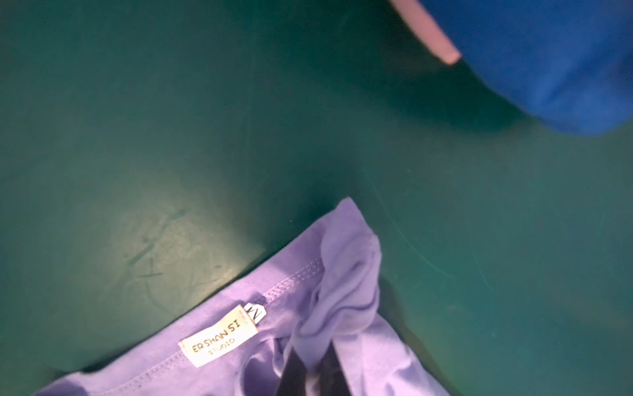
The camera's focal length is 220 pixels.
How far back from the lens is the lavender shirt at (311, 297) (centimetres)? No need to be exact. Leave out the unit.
12

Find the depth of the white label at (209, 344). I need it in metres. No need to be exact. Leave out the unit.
0.12

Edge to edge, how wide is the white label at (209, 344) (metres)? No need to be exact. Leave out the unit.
0.02

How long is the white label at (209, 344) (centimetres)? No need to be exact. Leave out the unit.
4

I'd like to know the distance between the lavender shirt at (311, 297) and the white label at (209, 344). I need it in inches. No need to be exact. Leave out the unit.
2

